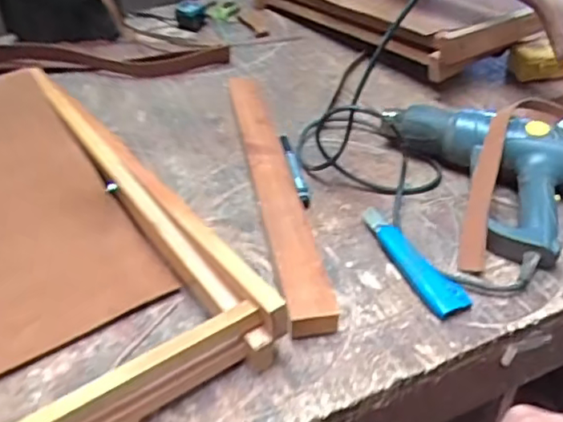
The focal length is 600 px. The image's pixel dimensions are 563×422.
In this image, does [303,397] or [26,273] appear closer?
[303,397]

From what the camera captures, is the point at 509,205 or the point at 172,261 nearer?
the point at 172,261

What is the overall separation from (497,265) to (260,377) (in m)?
0.28

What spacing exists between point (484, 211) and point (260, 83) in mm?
456

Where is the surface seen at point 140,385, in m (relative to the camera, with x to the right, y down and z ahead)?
(-0.117, 0.145, 0.494)

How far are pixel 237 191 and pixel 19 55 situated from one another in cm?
62.6

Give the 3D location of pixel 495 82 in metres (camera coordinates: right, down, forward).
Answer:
(0.370, -0.223, 1.032)

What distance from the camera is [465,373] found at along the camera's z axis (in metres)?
0.59

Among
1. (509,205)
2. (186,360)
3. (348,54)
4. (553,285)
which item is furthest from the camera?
(348,54)

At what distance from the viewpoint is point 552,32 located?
31.22 inches

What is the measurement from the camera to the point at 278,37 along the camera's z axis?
118.3cm

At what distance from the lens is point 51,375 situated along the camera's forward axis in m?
0.56

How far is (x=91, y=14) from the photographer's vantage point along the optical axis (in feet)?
3.74

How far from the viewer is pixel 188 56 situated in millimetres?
1109

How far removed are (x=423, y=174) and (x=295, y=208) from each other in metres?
0.19

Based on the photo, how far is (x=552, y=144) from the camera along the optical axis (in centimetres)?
69.9

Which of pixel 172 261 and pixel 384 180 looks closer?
pixel 172 261

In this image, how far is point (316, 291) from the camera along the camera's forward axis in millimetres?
575

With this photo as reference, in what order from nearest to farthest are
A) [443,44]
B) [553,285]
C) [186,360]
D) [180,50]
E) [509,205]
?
[186,360] < [553,285] < [509,205] < [443,44] < [180,50]

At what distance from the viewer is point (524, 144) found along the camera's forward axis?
2.285 ft

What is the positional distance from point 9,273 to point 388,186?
45.8cm

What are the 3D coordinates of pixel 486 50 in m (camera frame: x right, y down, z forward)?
(0.313, -0.246, 0.910)

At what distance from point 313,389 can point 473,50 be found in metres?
0.58
